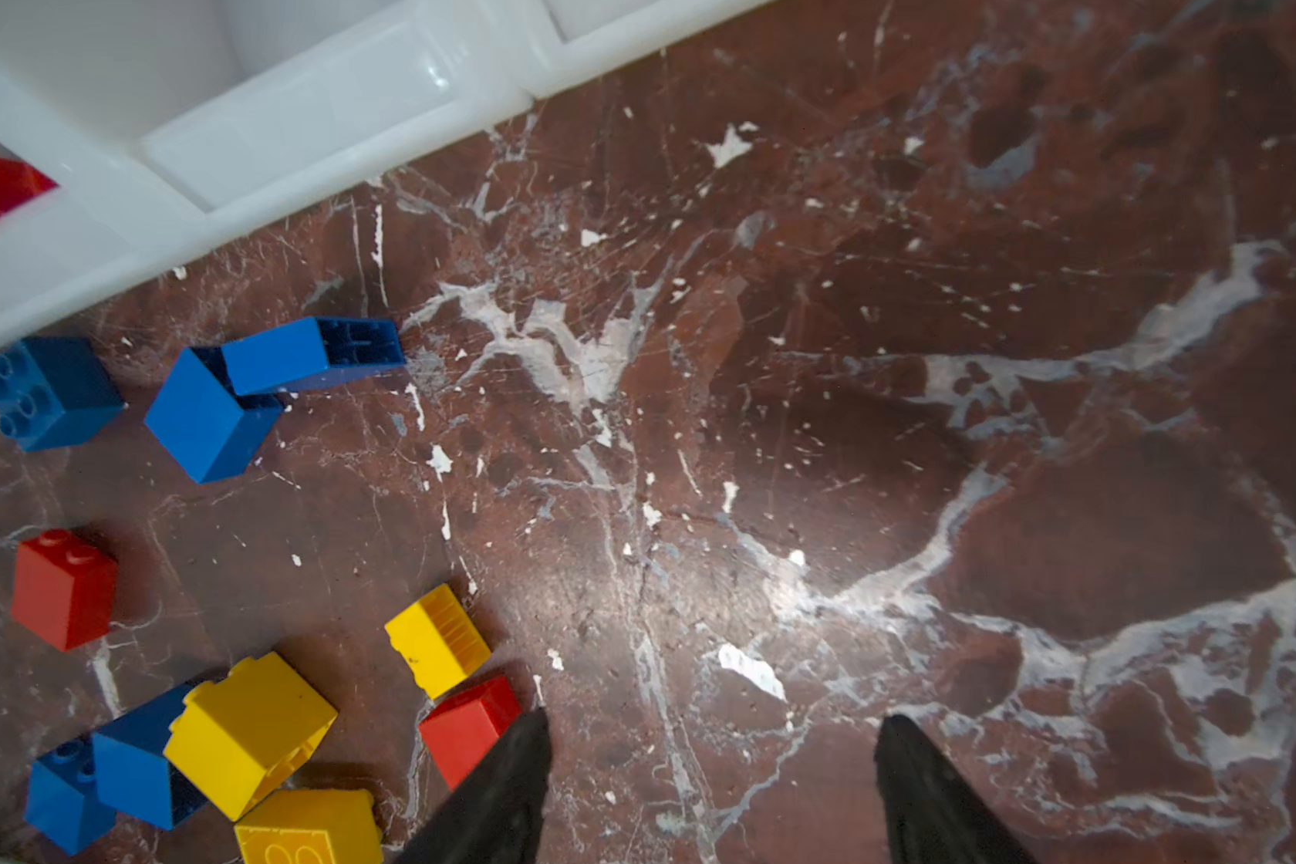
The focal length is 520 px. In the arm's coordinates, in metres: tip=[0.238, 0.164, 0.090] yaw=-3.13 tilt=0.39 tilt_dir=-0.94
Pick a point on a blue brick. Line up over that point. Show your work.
Blue brick: at (212, 427)
Spot straight below the gripper: (757, 559)
Gap right in the image ≈ -0.201 m
Gap up in the image ≈ 0.039 m
Image right, in the arm's axes = (cos(yaw), sin(yaw)) = (cos(-3.13), sin(-3.13)) = (-1.000, -0.012)
Image up, in the arm's axes = (-sin(yaw), cos(yaw)) = (0.012, -1.000)
Move = gap right * image right + gap up * image up = -0.201 * (-1.000, -0.012) + 0.039 * (0.012, -1.000) = (0.201, -0.037) m
Goal = tip + move = (0.238, 0.164) + (0.201, -0.037) = (0.439, 0.127) m
Distance to move = sqrt(0.201^2 + (-0.037)^2) = 0.204 m
Lined up already (within 0.02 m)? 0.204 >= 0.02, so no
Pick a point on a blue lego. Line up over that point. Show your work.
Blue lego: at (315, 353)
Spot straight below the gripper: (757, 559)
Gap right in the image ≈ -0.131 m
Gap up in the image ≈ 0.065 m
Image right, in the arm's axes = (cos(yaw), sin(yaw)) = (cos(-3.13), sin(-3.13)) = (-1.000, -0.012)
Image up, in the arm's axes = (-sin(yaw), cos(yaw)) = (0.012, -1.000)
Move = gap right * image right + gap up * image up = -0.131 * (-1.000, -0.012) + 0.065 * (0.012, -1.000) = (0.132, -0.063) m
Goal = tip + move = (0.238, 0.164) + (0.132, -0.063) = (0.370, 0.101) m
Distance to move = sqrt(0.132^2 + (-0.063)^2) = 0.146 m
Lined up already (within 0.02 m)? 0.146 >= 0.02, so no
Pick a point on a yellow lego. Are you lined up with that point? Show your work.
Yellow lego: at (254, 723)
Spot straight below the gripper: (757, 559)
Gap right in the image ≈ -0.193 m
Gap up in the image ≈ -0.069 m
Image right, in the arm's axes = (cos(yaw), sin(yaw)) = (cos(-3.13), sin(-3.13)) = (-1.000, -0.012)
Image up, in the arm's axes = (-sin(yaw), cos(yaw)) = (0.012, -1.000)
Move = gap right * image right + gap up * image up = -0.193 * (-1.000, -0.012) + (-0.069) * (0.012, -1.000) = (0.192, 0.071) m
Goal = tip + move = (0.238, 0.164) + (0.192, 0.071) = (0.430, 0.235) m
Distance to move = sqrt(0.192^2 + 0.071^2) = 0.205 m
Lined up (within 0.02 m)? 0.205 >= 0.02, so no
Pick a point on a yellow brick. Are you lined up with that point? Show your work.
Yellow brick: at (310, 835)
Spot straight below the gripper: (757, 559)
Gap right in the image ≈ -0.175 m
Gap up in the image ≈ -0.115 m
Image right, in the arm's axes = (cos(yaw), sin(yaw)) = (cos(-3.13), sin(-3.13)) = (-1.000, -0.012)
Image up, in the arm's axes = (-sin(yaw), cos(yaw)) = (0.012, -1.000)
Move = gap right * image right + gap up * image up = -0.175 * (-1.000, -0.012) + (-0.115) * (0.012, -1.000) = (0.174, 0.117) m
Goal = tip + move = (0.238, 0.164) + (0.174, 0.117) = (0.412, 0.281) m
Distance to move = sqrt(0.174^2 + 0.117^2) = 0.210 m
Lined up (within 0.02 m)? 0.210 >= 0.02, so no
